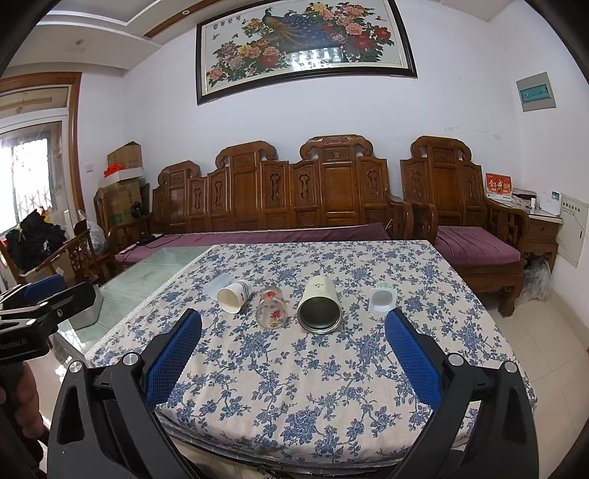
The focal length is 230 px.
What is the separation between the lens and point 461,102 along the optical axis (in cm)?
111.3

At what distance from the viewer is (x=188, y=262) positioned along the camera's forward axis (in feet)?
2.980

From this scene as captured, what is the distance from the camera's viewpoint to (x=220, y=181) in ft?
5.687

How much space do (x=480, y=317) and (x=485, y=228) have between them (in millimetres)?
1287

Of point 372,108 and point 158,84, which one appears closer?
point 372,108

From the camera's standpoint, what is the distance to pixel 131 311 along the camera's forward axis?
554 millimetres

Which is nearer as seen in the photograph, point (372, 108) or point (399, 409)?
point (399, 409)

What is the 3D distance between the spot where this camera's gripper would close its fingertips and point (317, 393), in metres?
0.272

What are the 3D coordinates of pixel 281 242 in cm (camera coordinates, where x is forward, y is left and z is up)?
(136.8, 7.2, 3.7)

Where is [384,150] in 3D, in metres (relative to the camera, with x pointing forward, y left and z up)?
(1.433, -0.653, 0.701)

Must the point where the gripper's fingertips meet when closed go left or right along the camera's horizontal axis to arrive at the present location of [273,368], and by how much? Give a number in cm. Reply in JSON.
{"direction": "left", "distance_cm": 3.7}

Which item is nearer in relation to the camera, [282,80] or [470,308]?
[470,308]

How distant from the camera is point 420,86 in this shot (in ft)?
3.853

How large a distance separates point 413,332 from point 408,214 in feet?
3.179

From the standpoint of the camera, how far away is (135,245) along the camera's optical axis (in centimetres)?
159.9

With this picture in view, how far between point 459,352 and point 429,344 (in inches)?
15.40

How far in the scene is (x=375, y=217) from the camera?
4.843ft

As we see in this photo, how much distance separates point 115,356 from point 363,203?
61.10 inches

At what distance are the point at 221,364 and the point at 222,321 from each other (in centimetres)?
14.5

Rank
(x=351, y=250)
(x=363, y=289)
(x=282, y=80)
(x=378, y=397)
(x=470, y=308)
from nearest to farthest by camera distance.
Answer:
(x=378, y=397)
(x=470, y=308)
(x=363, y=289)
(x=351, y=250)
(x=282, y=80)

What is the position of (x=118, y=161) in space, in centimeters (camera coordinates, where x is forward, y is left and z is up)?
(167.7, 178.3, 88.9)

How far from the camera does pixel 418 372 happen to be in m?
0.072

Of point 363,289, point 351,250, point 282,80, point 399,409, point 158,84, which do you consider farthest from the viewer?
point 158,84

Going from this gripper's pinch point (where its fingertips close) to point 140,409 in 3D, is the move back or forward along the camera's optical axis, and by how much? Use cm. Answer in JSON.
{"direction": "back", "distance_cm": 8.7}

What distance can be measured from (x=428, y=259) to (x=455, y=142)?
1218 millimetres

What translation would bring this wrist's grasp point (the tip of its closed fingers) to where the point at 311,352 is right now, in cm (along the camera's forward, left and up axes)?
(27.5, -3.3, -16.3)

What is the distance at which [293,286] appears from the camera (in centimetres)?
64.9
